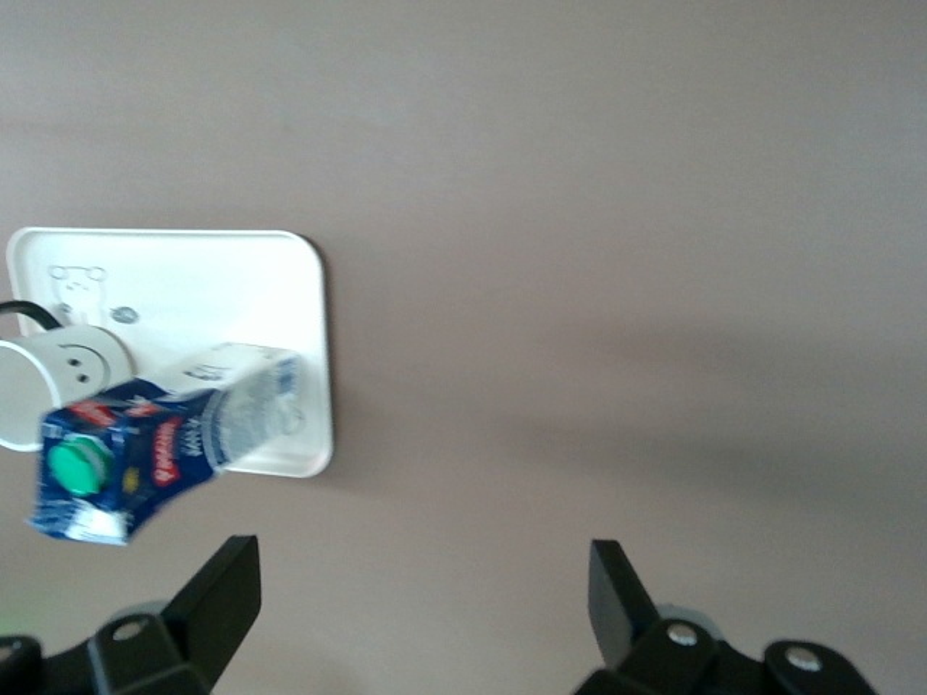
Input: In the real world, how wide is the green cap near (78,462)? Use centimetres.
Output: 3.3
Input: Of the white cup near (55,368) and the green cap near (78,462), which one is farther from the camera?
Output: white cup
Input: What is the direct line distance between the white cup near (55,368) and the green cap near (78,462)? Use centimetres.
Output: 19.0
